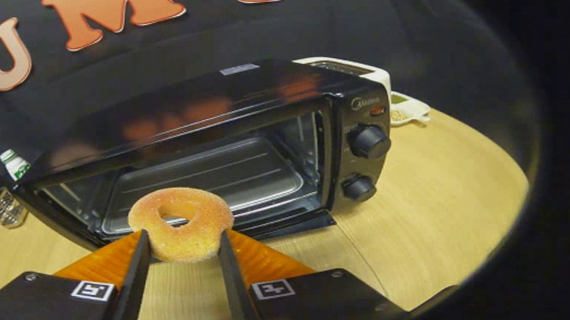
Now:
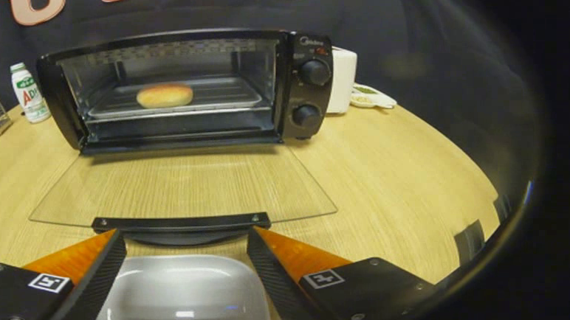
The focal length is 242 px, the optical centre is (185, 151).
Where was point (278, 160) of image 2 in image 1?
[330, 236]
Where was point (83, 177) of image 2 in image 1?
hidden
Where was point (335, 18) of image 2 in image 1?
[325, 16]
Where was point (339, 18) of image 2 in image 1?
[328, 15]
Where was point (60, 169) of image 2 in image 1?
hidden
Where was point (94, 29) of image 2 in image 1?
[76, 85]
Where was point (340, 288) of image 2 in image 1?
on the gripper
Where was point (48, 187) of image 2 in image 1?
hidden
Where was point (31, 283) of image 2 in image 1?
on the gripper
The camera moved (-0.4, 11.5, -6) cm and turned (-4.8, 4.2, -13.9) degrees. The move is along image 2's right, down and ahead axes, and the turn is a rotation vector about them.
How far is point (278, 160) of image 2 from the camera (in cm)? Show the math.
Same point in image 1: (330, 236)
Lens distortion: too large to triangulate
Estimated depth: about 29.2 cm
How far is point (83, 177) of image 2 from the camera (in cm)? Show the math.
Same point in image 1: hidden, so can't triangulate
Estimated depth: about 30.6 cm
